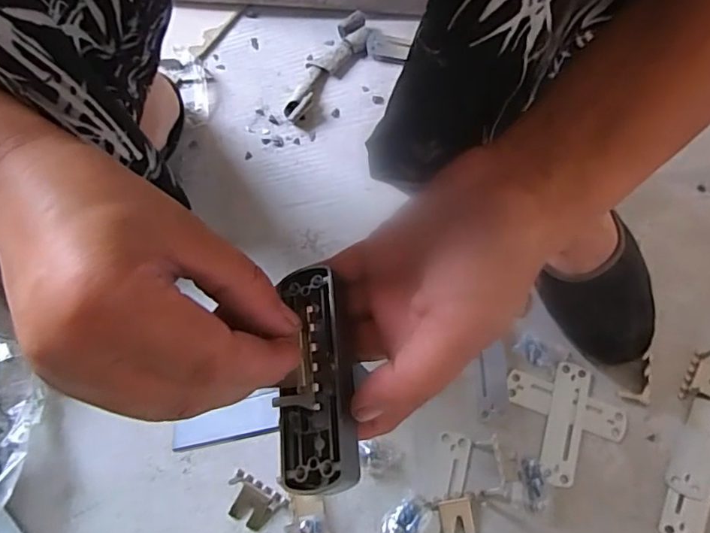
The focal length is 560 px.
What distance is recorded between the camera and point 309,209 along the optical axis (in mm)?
517

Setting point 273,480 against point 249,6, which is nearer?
point 273,480

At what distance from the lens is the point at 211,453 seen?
0.436 m

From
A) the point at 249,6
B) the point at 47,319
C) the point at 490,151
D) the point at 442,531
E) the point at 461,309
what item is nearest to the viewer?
the point at 47,319

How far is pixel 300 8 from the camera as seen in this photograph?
2.015 ft

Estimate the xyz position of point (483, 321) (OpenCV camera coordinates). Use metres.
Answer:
(0.047, 0.020, 0.202)

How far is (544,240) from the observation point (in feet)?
0.670

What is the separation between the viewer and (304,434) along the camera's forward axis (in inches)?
9.47

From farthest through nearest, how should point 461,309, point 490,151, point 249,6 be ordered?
point 249,6 > point 490,151 > point 461,309

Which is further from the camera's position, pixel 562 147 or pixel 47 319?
pixel 562 147

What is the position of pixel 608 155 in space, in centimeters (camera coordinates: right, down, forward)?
(9.4, -4.1, 20.4)

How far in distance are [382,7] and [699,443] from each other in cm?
50.6

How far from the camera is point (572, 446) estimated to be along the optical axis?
0.433m

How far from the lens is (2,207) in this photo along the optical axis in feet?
0.661

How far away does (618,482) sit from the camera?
42.2 centimetres

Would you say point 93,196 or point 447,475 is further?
point 447,475

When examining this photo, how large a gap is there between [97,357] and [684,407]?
1.456ft

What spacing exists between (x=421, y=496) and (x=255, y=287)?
0.908ft

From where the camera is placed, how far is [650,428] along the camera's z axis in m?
0.437

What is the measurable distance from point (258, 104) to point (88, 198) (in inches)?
15.91

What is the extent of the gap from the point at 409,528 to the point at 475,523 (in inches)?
1.94

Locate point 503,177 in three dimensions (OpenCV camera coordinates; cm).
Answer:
(5.7, -3.4, 21.4)

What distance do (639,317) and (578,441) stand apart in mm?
111
